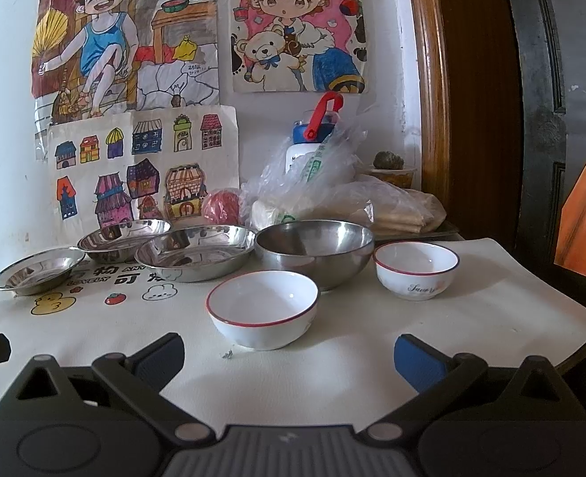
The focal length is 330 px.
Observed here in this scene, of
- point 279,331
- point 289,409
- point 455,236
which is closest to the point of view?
point 289,409

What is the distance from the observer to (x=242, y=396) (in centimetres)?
19.4

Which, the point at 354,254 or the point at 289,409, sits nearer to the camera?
the point at 289,409

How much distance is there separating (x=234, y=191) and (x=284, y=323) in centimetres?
36.8

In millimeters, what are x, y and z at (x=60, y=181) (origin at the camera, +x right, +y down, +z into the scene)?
(-455, -119, 514)

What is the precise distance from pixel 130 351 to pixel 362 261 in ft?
0.76

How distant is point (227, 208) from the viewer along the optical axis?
52.7 centimetres

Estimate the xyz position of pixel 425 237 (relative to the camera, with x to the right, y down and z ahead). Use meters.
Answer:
(0.189, -0.003, 0.438)

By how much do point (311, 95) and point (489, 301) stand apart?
0.48 m

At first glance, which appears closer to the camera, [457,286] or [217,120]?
[457,286]

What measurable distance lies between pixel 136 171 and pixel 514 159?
76.6 cm

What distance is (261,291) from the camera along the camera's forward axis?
28.5 centimetres

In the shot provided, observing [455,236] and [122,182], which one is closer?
[455,236]

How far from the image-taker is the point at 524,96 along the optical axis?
1.721ft

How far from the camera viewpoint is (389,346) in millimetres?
234

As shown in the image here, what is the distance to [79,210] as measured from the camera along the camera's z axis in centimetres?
54.1

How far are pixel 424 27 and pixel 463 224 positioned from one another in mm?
392

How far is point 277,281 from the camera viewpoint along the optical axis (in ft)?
0.95

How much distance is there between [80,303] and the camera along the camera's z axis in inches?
12.71

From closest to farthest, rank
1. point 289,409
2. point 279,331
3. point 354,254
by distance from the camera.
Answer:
point 289,409, point 279,331, point 354,254

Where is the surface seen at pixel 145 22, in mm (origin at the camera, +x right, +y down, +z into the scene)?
(-274, -411, 471)

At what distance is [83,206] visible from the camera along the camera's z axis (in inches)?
21.33

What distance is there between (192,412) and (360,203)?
346 mm
